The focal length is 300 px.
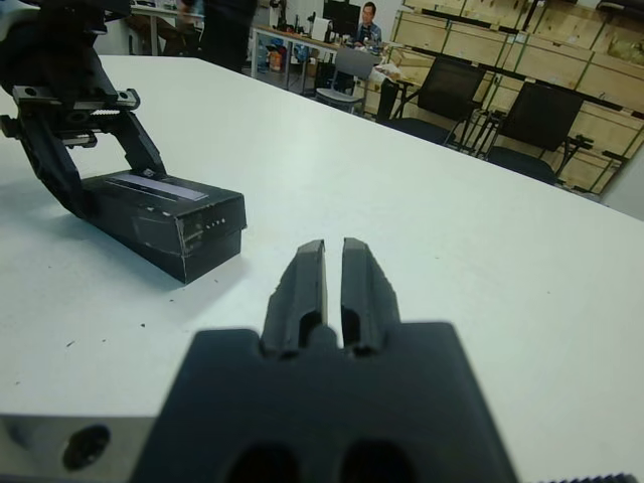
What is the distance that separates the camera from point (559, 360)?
8.00 inches

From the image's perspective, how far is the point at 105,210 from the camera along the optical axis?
0.638 ft

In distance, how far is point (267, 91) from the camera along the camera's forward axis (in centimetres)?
66.9

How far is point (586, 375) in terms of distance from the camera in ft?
0.646

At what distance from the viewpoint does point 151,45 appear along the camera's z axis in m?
3.036

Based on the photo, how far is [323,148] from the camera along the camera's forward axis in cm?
45.1

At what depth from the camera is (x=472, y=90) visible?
2.238 metres

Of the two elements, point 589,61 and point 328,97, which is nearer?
point 589,61

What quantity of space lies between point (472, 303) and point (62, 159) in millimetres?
300

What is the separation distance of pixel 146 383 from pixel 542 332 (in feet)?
0.844

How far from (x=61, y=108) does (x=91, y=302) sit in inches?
5.21

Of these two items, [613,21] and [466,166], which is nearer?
[466,166]

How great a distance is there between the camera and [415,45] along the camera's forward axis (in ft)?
8.699

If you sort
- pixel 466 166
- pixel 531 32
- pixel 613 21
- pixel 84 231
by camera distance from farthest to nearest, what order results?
pixel 531 32 → pixel 613 21 → pixel 466 166 → pixel 84 231

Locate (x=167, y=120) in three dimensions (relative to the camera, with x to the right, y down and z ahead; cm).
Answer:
(-22.8, -19.1, 41.2)

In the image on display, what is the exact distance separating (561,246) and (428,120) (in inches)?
99.78

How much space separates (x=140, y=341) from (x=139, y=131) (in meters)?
0.167

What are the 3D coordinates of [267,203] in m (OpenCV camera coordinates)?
(-0.063, -0.053, 0.290)

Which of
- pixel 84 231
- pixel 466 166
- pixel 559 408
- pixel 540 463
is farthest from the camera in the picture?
pixel 466 166

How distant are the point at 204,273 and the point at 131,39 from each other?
14.476 feet

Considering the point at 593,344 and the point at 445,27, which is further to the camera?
the point at 445,27

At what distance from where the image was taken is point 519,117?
2.056 m

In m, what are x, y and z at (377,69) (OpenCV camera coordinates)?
(0.382, -1.579, 2.498)
